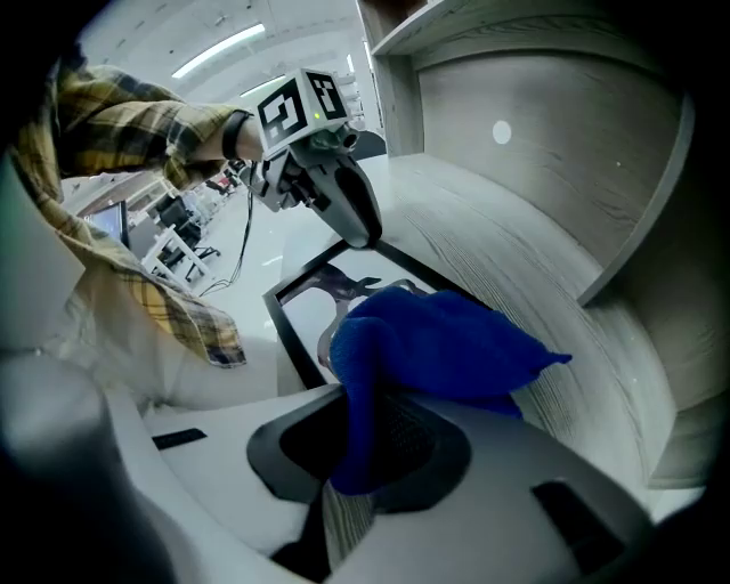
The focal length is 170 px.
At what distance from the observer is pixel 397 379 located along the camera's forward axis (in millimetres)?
100

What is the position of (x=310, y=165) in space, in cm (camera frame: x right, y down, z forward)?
(-5.1, -12.1, 13.5)

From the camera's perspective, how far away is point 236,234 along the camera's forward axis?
2094 millimetres

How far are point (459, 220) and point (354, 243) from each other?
165mm

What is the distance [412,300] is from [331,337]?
80 mm

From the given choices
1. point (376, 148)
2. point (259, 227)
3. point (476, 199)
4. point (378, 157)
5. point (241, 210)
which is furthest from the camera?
point (241, 210)

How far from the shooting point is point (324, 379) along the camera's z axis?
0.132 metres

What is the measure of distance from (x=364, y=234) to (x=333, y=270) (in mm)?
55

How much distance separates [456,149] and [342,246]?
45.0 centimetres

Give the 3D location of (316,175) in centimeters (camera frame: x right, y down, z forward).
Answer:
(-4.7, -11.6, 14.4)

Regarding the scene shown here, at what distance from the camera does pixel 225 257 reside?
71.26 inches

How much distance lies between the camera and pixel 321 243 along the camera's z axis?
0.250 meters

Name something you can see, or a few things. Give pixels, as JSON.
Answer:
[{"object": "blue cloth", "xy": [439, 349]}]

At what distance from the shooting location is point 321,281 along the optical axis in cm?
19.2

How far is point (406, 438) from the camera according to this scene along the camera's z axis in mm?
65

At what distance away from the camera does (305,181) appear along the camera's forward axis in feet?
0.527

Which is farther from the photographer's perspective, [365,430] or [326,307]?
[326,307]

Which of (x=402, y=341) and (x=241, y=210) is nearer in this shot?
(x=402, y=341)
